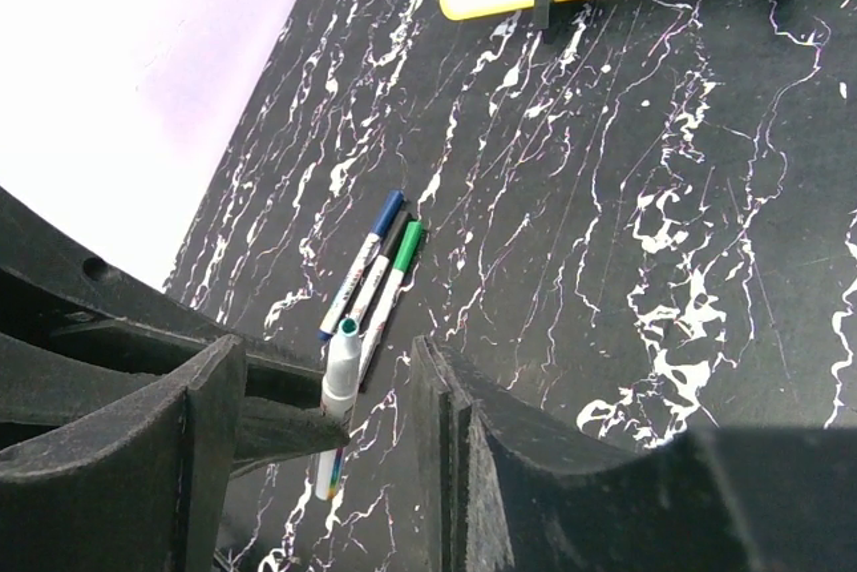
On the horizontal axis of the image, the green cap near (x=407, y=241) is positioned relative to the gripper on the right.
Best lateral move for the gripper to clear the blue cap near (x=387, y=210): left.
